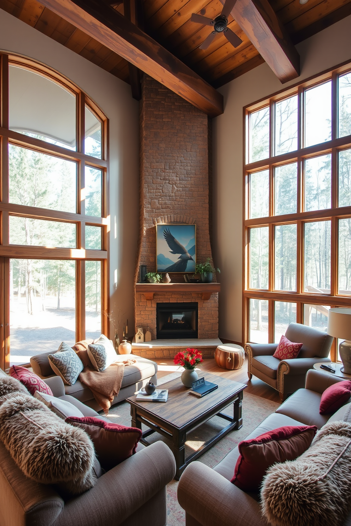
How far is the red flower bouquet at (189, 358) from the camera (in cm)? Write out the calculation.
Opposite edges: (173, 360), (203, 360)
Physical span ≈ 32.6 cm
Span in the image = 203 - 173 = 30 px
Focal length ≈ 280 px
Depth = focal length × physical span / span in the image = 280 × 32.6 / 30 = 304.3 cm
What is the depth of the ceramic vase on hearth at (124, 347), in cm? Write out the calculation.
Opposite edges: (124, 339), (124, 354)
Physical span ≈ 27.2 cm
Span in the image = 354 - 339 = 15 px
Depth = focal length × physical span / span in the image = 280 × 27.2 / 15 = 507.7 cm
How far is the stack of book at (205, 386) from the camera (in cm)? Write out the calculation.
Opposite edges: (189, 391), (217, 386)
Physical span ≈ 31.8 cm
Span in the image = √((217 - 189)² + (391 - 386)²) = 28 px
Depth = focal length × physical span / span in the image = 280 × 31.8 / 28 = 318.0 cm
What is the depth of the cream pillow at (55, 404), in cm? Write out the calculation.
Opposite edges: (38, 391), (79, 417)
Physical span ≈ 36.3 cm
Span in the image = √((79 - 38)² + (417 - 391)²) = 49 px
Depth = focal length × physical span / span in the image = 280 × 36.3 / 49 = 207.4 cm
